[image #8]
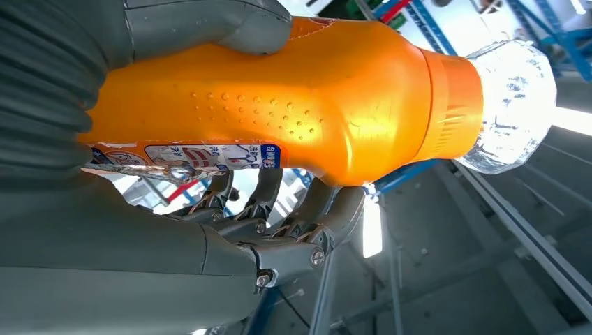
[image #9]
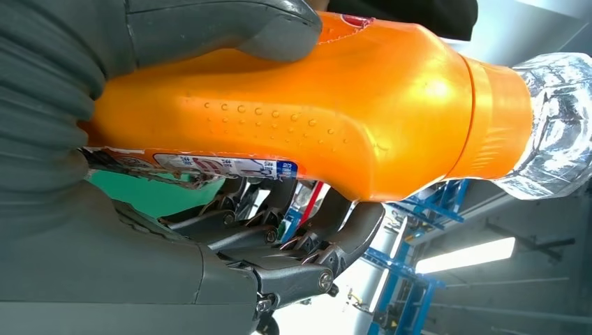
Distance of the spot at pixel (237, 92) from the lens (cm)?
That's 11.2 cm.

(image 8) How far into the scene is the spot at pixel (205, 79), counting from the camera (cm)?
Estimated at 11.2 cm.

